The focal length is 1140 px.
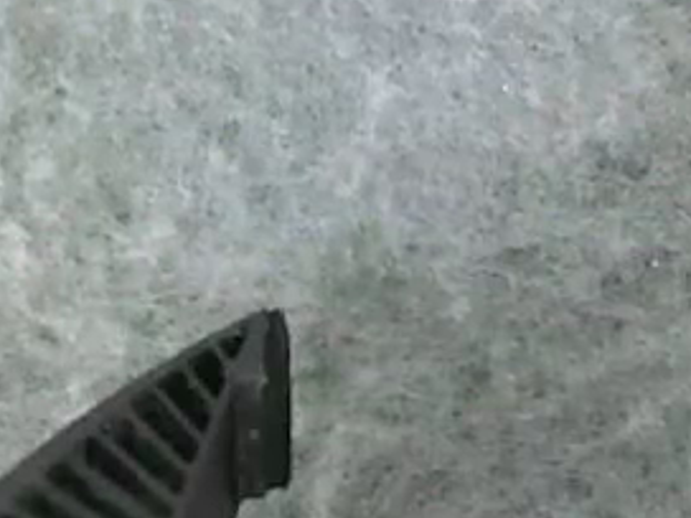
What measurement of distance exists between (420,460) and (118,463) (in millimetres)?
53

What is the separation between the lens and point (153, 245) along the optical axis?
0.493 feet

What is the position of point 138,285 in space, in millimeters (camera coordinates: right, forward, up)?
(-27, 149, -3)

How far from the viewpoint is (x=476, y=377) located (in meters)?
0.152

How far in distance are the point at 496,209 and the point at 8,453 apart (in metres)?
0.070

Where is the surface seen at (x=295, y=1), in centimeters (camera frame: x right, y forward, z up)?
(-0.7, 15.7, 3.6)

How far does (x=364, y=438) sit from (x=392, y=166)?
0.036m

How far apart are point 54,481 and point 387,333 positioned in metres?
0.057

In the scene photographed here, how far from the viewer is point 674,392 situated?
155mm

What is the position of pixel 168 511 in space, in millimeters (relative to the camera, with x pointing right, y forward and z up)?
(-16, 106, -23)

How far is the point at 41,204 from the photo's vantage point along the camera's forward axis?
0.150 metres

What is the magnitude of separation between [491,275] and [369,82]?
31 millimetres

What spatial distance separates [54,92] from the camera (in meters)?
0.152

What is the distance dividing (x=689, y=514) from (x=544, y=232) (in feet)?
0.135

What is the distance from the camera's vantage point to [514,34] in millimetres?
159

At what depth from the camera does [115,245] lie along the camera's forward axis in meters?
0.150

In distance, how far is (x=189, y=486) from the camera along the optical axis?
0.352ft

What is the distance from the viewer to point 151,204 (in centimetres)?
15.1
